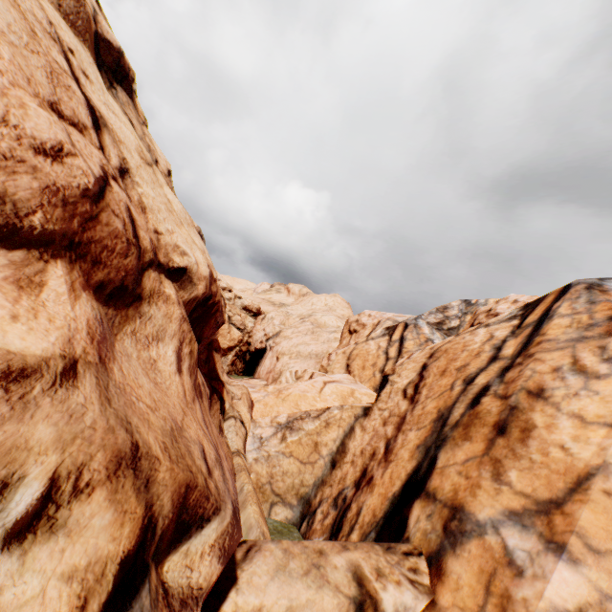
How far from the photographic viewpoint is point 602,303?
752 cm

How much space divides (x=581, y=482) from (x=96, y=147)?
926 cm

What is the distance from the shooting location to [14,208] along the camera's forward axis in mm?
2750

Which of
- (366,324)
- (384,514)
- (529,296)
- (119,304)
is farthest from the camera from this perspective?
(366,324)

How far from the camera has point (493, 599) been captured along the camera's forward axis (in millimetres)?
4582

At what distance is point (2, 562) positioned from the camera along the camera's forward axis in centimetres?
207

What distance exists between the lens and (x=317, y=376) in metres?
25.4

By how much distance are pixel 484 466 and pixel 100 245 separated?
7.89 meters

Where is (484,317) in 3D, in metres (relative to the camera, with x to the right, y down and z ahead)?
(10.10, 0.68, 17.33)

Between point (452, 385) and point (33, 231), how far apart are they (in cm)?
1093

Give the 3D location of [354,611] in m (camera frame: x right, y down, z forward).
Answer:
(0.82, 5.19, 5.20)

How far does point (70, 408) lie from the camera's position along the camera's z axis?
8.23ft

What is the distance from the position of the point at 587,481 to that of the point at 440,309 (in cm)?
2053

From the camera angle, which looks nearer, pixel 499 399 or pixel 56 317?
pixel 56 317

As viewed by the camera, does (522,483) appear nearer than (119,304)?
No

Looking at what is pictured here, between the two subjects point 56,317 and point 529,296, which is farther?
point 529,296

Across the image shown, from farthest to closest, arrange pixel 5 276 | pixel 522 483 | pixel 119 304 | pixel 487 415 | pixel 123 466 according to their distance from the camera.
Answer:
pixel 487 415, pixel 522 483, pixel 119 304, pixel 123 466, pixel 5 276

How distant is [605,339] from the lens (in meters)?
6.66

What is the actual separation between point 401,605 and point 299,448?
380 inches

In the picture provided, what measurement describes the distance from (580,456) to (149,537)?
666cm

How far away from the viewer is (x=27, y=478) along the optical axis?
226 cm

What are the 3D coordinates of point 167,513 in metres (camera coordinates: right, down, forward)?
(-1.56, 2.34, 3.45)

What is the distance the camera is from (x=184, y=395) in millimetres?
5258
